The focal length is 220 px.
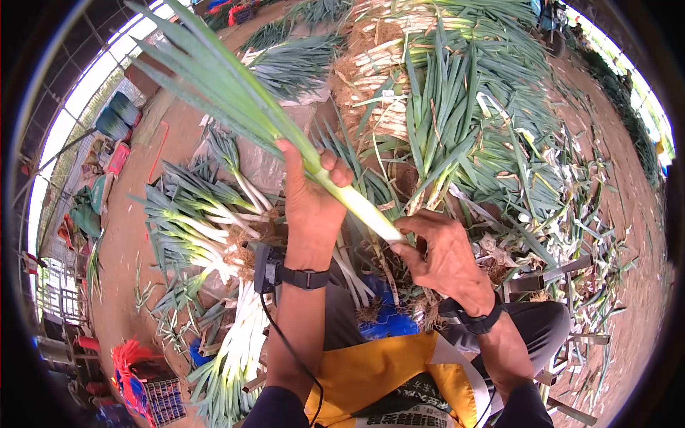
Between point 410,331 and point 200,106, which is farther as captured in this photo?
point 410,331

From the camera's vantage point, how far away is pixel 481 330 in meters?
0.23

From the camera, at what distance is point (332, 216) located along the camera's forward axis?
27.2cm

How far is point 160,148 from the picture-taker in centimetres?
139.4

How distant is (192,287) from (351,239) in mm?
797

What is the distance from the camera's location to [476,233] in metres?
0.78

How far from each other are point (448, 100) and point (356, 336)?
79.7 cm

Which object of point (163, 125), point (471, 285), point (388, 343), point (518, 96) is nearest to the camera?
point (471, 285)

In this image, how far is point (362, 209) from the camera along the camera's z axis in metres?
0.28

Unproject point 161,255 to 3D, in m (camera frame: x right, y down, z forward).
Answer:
(-1.044, 0.227, 0.898)

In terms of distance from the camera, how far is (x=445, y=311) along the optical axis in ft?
0.92

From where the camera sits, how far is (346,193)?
0.27 meters

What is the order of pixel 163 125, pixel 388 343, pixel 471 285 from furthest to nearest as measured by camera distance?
pixel 163 125
pixel 388 343
pixel 471 285

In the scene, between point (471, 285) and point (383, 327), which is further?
point (383, 327)

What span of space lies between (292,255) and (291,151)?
0.415 feet

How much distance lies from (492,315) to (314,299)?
0.24 metres

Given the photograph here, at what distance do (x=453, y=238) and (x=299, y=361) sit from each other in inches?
10.40

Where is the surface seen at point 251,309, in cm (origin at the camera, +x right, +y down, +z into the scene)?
(-30.6, 30.4, 61.8)

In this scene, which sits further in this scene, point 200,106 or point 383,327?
point 383,327

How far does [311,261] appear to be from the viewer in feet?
0.87

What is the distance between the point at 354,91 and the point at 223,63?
2.425 feet

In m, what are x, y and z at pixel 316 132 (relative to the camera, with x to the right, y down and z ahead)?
(-0.147, -0.411, 1.036)

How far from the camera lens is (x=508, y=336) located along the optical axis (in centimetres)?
21.0
